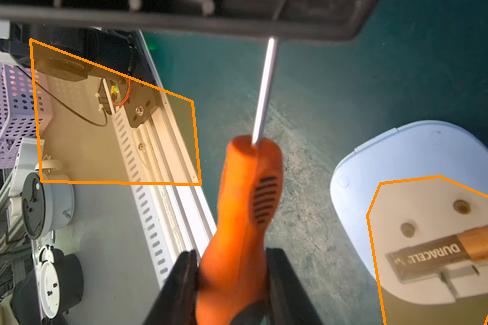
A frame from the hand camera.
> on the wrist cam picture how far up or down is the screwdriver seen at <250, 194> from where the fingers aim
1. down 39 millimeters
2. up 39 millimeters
2
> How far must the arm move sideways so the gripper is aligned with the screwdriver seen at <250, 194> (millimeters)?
Right 4 millimeters
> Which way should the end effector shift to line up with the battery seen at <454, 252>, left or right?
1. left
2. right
2
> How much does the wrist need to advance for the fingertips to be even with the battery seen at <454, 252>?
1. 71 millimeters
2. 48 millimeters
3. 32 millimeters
3
